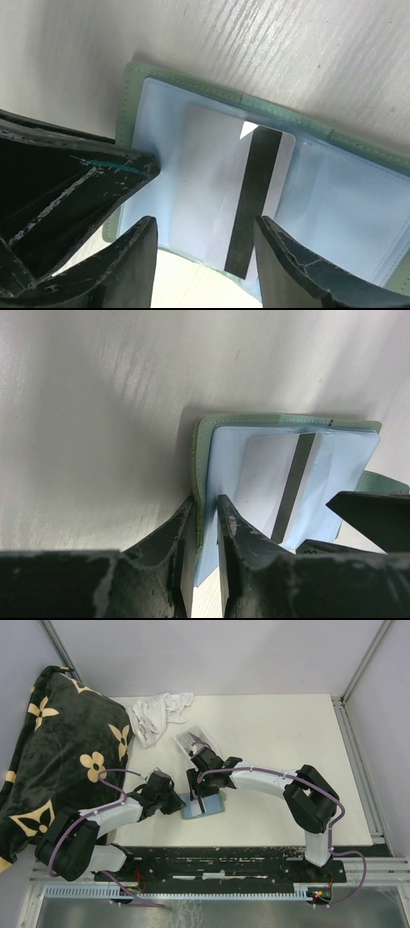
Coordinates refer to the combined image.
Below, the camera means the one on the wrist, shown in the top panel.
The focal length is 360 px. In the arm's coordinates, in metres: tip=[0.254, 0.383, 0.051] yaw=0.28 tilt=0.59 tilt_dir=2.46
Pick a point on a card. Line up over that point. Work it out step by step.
Card: at (249, 189)
Where the gripper would land: (235, 184)
Gap right in the picture ≈ 0.008 m
Gap up in the picture ≈ -0.002 m
Picture right, in the arm's axes = (cos(yaw), sin(yaw)) = (cos(0.28), sin(0.28)) = (0.961, 0.276)
Picture up, in the arm's axes = (-sin(yaw), cos(yaw)) = (-0.276, 0.961)
Move = gap right · picture right + gap up · picture up = 0.008 · (0.961, 0.276) + (-0.002) · (-0.276, 0.961) = (0.008, 0.000) m
New position = tip + move = (0.254, 0.383) + (0.008, 0.000) = (0.262, 0.383) m
Length of the move = √(0.008² + 0.000²) = 0.008 m
Lined up to begin with (within 0.02 m)? 0.008 < 0.02, so yes
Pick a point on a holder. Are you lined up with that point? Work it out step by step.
Holder: at (358, 200)
Where the gripper would land: (235, 184)
Gap right in the picture ≈ 0.059 m
Gap up in the picture ≈ 0.001 m
Picture right, in the arm's axes = (cos(yaw), sin(yaw)) = (cos(0.28), sin(0.28)) = (0.961, 0.276)
Picture up, in the arm's axes = (-sin(yaw), cos(yaw)) = (-0.276, 0.961)
Move = gap right · picture right + gap up · picture up = 0.059 · (0.961, 0.276) + 0.001 · (-0.276, 0.961) = (0.056, 0.017) m
New position = tip + move = (0.254, 0.383) + (0.056, 0.017) = (0.310, 0.400) m
Length of the move = √(0.056² + 0.017²) = 0.059 m
Lined up (within 0.02 m)? 0.059 ≥ 0.02, so no
